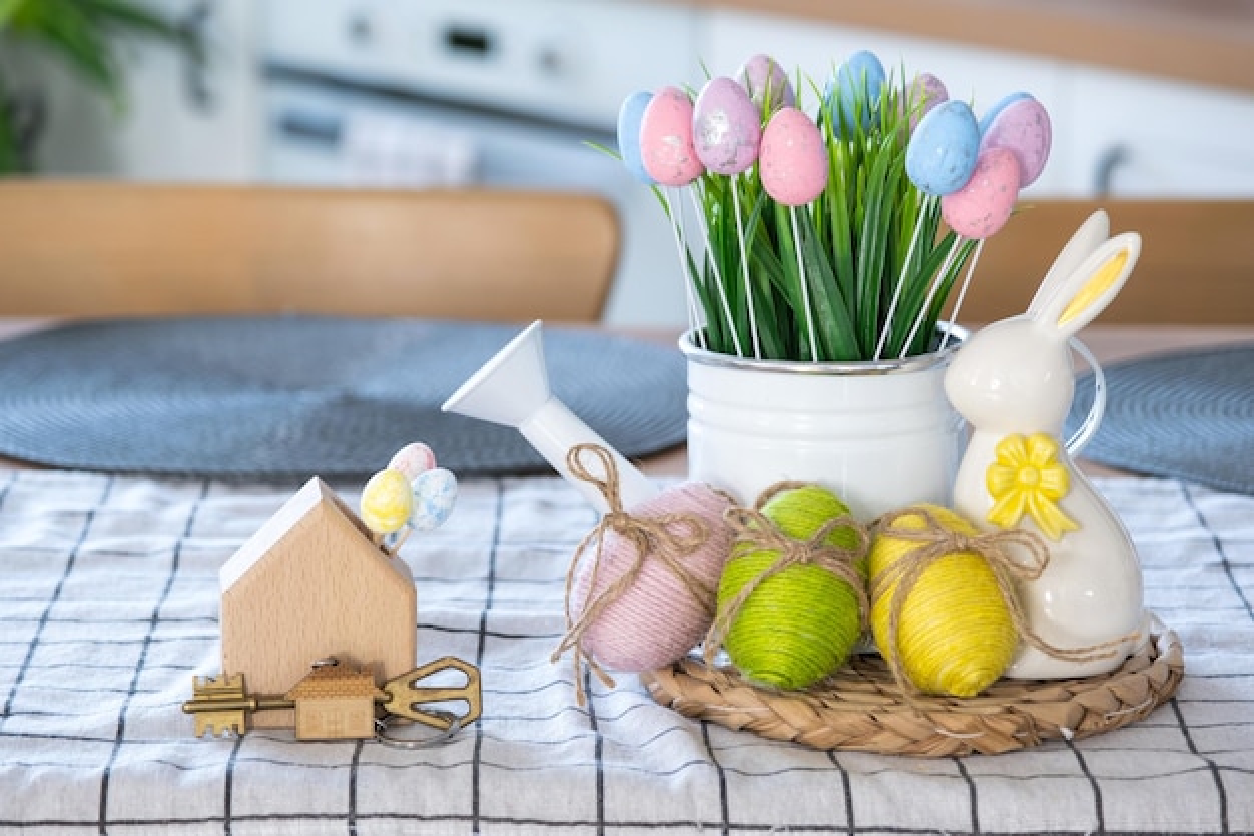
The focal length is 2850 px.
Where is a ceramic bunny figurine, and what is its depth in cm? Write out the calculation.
Location: (1042, 466)
Opposite edges: (1066, 674), (1078, 229)
Span in the image = √((1078 - 1066)² + (674 - 229)²) = 445 px
True span ≈ 14.1 cm
Depth = focal length × true span / span in the image = 2850 × 14.1 / 445 = 90.3 cm
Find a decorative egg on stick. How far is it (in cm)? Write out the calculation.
Location: (730, 159)
Opposite edges: (720, 77), (758, 357)
Span in the image = √((758 - 720)² + (357 - 77)²) = 283 px
True span ≈ 8.8 cm
Depth = focal length × true span / span in the image = 2850 × 8.8 / 283 = 88.6 cm
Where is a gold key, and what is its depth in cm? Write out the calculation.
Location: (339, 700)
Opposite edges: (183, 708), (479, 700)
Span in the image = √((479 - 183)² + (708 - 700)²) = 296 px
True span ≈ 9.3 cm
Depth = focal length × true span / span in the image = 2850 × 9.3 / 296 = 89.5 cm
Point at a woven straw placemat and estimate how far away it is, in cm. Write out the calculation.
Location: (926, 718)
Opposite edges: (654, 698), (1174, 690)
Span in the image = √((1174 - 654)² + (698 - 690)²) = 520 px
True span ≈ 16.4 cm
Depth = focal length × true span / span in the image = 2850 × 16.4 / 520 = 89.9 cm
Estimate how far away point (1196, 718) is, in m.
0.92
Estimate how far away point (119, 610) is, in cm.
102.2
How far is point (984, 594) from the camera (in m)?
0.88
